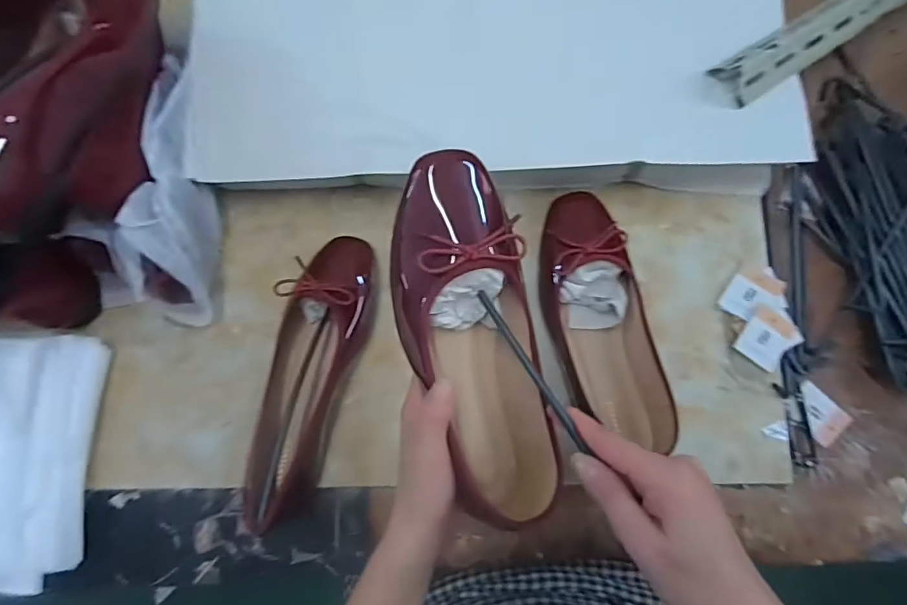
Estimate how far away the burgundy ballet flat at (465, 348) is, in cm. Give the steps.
Opposite edges: (441, 149), (508, 529)
Actual span ≈ 26.3 cm
Span in the image = √((508 - 441)² + (529 - 149)²) = 386 px
Focal length ≈ 500 px
Distance from the camera = focal length × actual span / span in the image = 500 × 26.3 / 386 = 34.1 cm
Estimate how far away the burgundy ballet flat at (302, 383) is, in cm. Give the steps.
Opposite edges: (333, 238), (291, 516)
Actual span ≈ 24.8 cm
Span in the image = √((333 - 291)² + (516 - 238)²) = 281 px
Distance from the camera = focal length × actual span / span in the image = 500 × 24.8 / 281 = 44.1 cm
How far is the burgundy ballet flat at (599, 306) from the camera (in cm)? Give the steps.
Opposite edges: (576, 190), (653, 452)
Actual span ≈ 24.7 cm
Span in the image = √((653 - 576)² + (452 - 190)²) = 273 px
Distance from the camera = focal length × actual span / span in the image = 500 × 24.7 / 273 = 45.2 cm
